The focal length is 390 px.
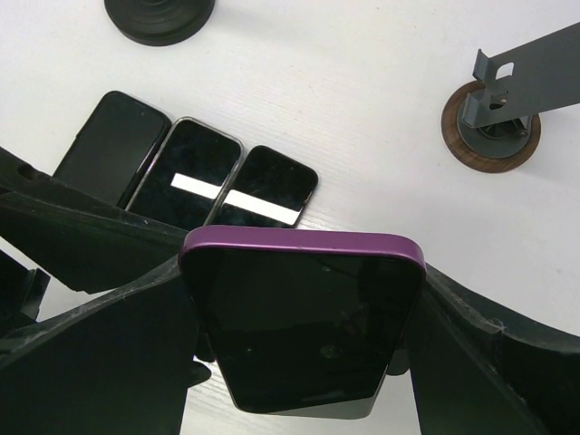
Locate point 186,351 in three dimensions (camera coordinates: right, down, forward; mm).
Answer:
(-31, 41, 121)

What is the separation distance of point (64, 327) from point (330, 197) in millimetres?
303

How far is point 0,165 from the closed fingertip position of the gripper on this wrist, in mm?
119

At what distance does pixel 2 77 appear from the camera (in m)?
0.407

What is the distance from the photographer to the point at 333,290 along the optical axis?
0.113 m

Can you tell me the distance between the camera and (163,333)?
4.03 inches

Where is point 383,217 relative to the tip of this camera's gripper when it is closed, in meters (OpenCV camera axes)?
(0.083, -0.017, 0.211)

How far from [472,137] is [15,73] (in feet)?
1.503

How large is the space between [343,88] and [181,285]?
0.317 m

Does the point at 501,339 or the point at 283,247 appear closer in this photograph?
the point at 501,339

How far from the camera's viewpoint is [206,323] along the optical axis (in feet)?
0.419

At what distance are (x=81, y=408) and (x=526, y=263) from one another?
1.231 feet

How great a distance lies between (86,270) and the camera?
0.179 meters

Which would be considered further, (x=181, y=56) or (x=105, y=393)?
(x=181, y=56)

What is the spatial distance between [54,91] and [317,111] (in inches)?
10.47

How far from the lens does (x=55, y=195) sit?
0.158m

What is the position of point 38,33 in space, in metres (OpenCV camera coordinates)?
(-0.260, -0.191, 0.413)

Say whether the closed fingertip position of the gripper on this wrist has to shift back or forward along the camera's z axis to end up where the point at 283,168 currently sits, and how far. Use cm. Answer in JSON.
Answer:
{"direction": "forward", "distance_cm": 21.7}

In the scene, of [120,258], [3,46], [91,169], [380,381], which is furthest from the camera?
[3,46]

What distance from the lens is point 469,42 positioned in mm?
382

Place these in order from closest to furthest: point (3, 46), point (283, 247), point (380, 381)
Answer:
point (283, 247) → point (380, 381) → point (3, 46)

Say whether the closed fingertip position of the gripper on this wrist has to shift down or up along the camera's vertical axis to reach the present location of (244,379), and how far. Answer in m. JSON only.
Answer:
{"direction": "down", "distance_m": 0.044}

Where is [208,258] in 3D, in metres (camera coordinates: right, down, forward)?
(-0.022, 0.011, 0.108)

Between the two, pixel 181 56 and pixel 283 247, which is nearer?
pixel 283 247

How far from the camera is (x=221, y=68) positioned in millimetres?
394

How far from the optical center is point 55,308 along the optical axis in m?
0.366

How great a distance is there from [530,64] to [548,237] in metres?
0.159
